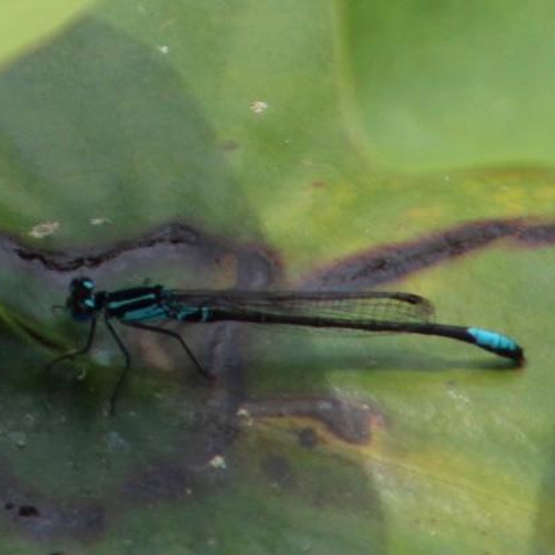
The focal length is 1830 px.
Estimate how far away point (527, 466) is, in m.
0.118
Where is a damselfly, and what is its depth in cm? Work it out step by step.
Location: (265, 313)
Edge pixels: (66, 309), (520, 346)
Apparent span = √((520 - 66)² + (346 - 309)²) = 456 px
Actual span ≈ 3.1 cm
Depth = focal length · actual span / apparent span = 1830 · 3.1 / 456 = 12.4 cm
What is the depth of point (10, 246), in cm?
12.2
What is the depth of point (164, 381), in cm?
11.8
